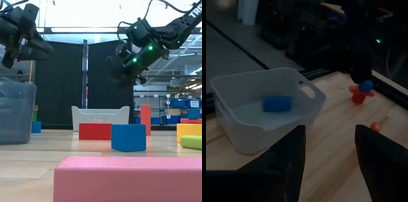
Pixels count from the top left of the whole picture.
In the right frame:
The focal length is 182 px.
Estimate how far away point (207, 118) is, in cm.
35.3
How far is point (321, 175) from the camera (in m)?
0.33
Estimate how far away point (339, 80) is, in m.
0.66
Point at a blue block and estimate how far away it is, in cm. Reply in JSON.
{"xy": [276, 103], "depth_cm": 41.4}
